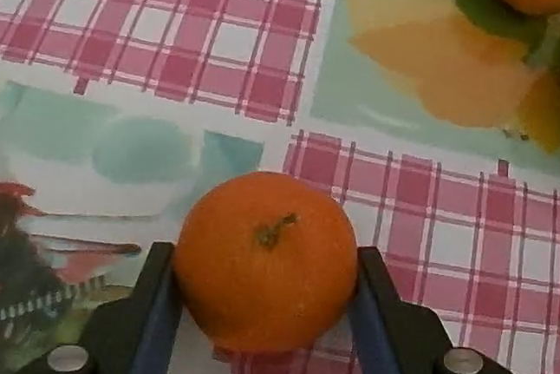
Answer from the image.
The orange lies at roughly 9.5 centimetres from the camera.
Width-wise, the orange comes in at 3.6 centimetres.
